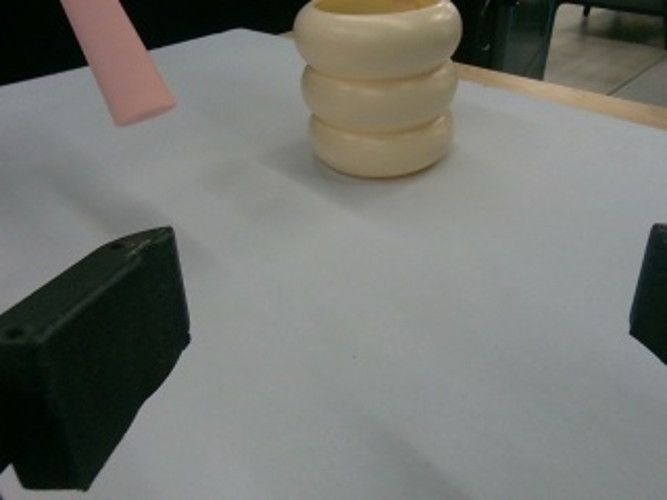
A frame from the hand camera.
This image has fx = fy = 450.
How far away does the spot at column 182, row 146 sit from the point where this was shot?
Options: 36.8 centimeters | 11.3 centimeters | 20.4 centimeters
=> 36.8 centimeters
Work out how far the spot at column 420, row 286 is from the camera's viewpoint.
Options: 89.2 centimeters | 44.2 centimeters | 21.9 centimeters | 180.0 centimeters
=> 21.9 centimeters
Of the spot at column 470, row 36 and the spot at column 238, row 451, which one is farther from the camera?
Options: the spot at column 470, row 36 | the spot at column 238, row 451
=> the spot at column 470, row 36
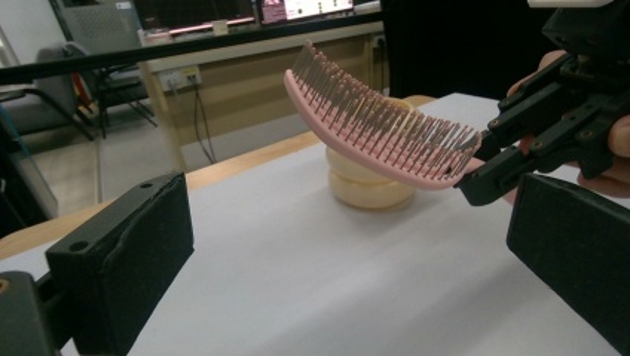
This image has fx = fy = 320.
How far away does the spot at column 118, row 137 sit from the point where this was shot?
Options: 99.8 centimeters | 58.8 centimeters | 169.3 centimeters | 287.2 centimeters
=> 287.2 centimeters
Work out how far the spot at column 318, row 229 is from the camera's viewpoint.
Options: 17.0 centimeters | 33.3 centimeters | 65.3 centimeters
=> 33.3 centimeters
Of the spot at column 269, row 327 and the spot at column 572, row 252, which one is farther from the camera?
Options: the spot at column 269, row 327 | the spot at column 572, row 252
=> the spot at column 269, row 327
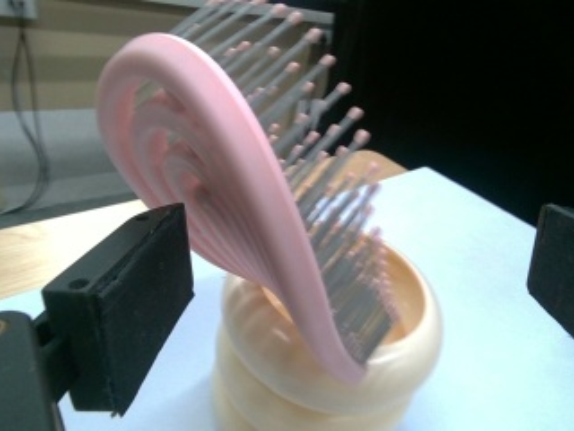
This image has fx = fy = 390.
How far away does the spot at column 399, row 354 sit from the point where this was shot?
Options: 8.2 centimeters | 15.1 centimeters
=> 15.1 centimeters
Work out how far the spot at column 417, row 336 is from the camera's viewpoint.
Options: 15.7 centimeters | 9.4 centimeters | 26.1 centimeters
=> 15.7 centimeters
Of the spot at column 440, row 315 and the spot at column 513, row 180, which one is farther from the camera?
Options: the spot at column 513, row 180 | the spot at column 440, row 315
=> the spot at column 513, row 180
